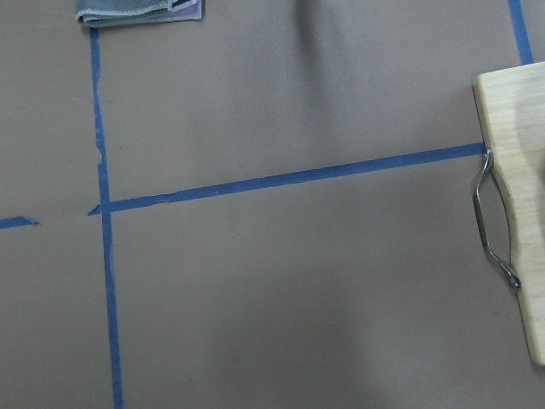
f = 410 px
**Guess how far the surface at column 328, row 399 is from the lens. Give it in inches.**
14in

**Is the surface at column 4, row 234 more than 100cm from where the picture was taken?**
no

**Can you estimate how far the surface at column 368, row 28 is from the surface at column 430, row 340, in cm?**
29cm

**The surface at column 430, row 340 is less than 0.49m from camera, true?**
yes

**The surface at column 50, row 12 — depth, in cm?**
45cm

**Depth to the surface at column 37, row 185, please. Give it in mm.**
426mm

